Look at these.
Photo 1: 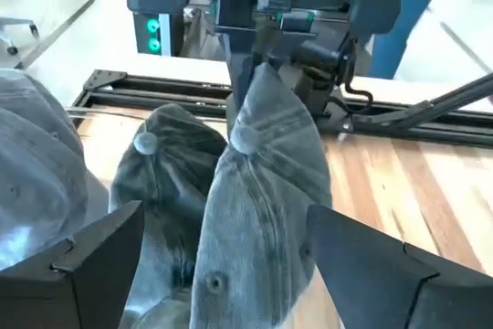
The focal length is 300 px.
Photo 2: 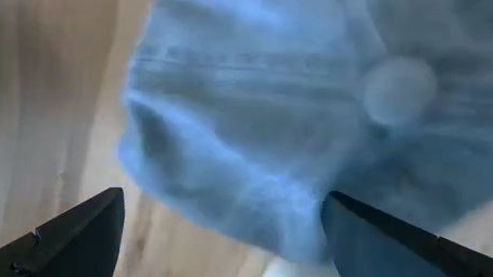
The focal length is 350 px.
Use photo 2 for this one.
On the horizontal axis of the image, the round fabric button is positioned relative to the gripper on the right.
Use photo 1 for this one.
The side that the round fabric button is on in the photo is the left.
